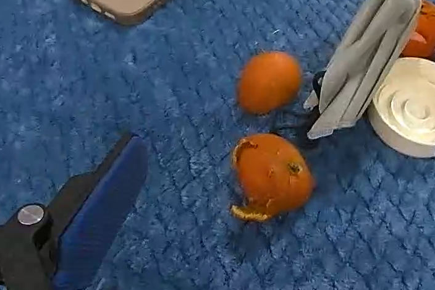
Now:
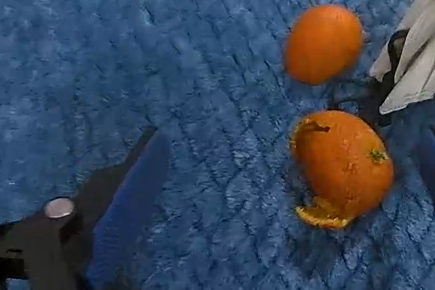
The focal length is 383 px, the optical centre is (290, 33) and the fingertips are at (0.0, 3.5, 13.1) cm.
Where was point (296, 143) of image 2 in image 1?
[236, 158]
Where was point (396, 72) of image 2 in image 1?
[320, 105]
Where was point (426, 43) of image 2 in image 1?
[344, 82]
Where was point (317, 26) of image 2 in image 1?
[264, 68]
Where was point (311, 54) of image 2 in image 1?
[257, 90]
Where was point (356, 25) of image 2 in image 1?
[298, 67]
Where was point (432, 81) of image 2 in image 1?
[350, 112]
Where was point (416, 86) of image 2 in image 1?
[336, 117]
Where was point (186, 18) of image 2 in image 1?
[162, 60]
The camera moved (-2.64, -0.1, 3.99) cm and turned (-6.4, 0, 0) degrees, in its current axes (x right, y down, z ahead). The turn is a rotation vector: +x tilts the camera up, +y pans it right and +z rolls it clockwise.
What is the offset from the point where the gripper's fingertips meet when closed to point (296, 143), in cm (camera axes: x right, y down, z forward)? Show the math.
Same point in image 1: (236, 158)
Lens distortion: small
With the camera's turn undone = (236, 158) rotated by (6.4, 0, 0) degrees = (238, 112)
Shift in x = 238 - 296 = -58 px
Pixels from centre = 238 - 290 = -52 px
Depth = (focal length * move right - pixels from centre * move ahead) / shift = (383 * (-2.64) - (-52) * 3.99) / (-58) = (-1011.12 - (-207.48)) / (-58) = -803.64 / (-58) = 13.9 cm
Right of the camera = (x - centre x) * depth / focal length = (296 - 290) * 13.9 / 383 = 0.2 cm
Down from the camera = (y - centre y) * depth / focal length = (143 - 33) * 13.9 / 383 = 4.0 cm
Offset = (right, down, depth) - fingertips = (0.2, 4.0, 13.9) - (0.0, 3.5, 13.1) = (0.2, 0.5, 0.8) cm
Is that point where the fingertips would close? maybe
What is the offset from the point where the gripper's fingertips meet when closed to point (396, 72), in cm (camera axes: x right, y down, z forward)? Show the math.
Same point in image 1: (320, 105)
Lens distortion: small
With the camera's turn undone = (320, 105) rotated by (6.4, 0, 0) degrees = (320, 61)
Shift in x = 320 - 396 = -76 px
Pixels from centre = 320 - 290 = 30 px
Depth = (focal length * move right - pixels from centre * move ahead) / shift = (383 * (-2.64) - 30 * 3.99) / (-76) = (-1011.12 - 119.7) / (-76) = -1130.82 / (-76) = 14.9 cm
Right of the camera = (x - centre x) * depth / focal length = (396 - 290) * 14.9 / 383 = 4.1 cm
Down from the camera = (y - centre y) * depth / focal length = (72 - 33) * 14.9 / 383 = 1.5 cm
Offset = (right, down, depth) - fingertips = (4.1, 1.5, 14.9) - (0.0, 3.5, 13.1) = (4.1, -2.0, 1.8) cm
Is that point where the fingertips would close? no
